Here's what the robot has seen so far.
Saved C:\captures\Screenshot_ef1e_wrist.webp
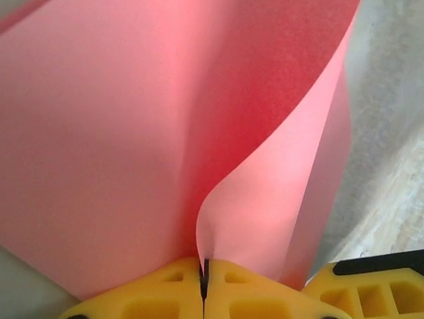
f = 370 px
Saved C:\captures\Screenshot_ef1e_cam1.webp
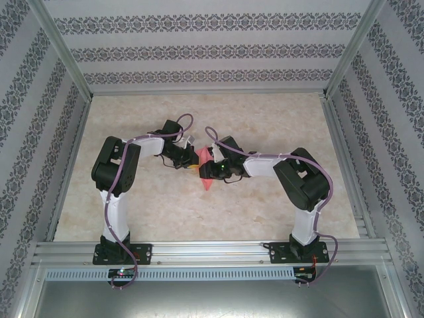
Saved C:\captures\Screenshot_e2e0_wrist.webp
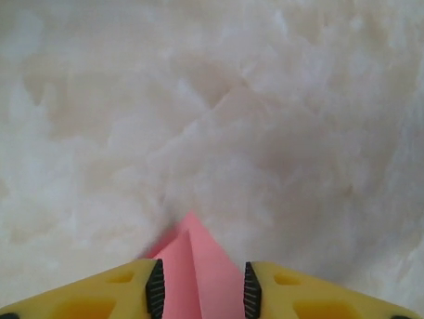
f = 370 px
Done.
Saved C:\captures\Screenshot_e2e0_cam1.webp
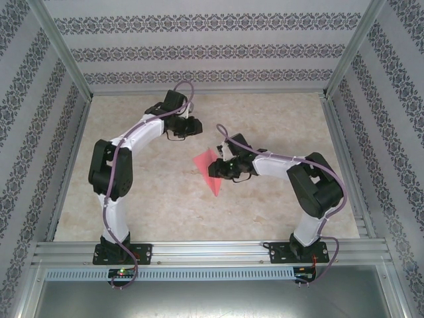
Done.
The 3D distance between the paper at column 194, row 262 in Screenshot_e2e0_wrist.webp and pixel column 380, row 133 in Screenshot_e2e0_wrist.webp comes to 19.5cm.
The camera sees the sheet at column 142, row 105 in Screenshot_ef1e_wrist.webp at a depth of 6.5cm.
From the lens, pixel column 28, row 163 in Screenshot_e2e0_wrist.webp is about 16.6cm away.
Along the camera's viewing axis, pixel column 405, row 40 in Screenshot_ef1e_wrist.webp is 15.2cm out.
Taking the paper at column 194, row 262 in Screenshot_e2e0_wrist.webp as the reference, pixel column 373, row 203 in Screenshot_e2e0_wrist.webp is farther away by 9.1cm.
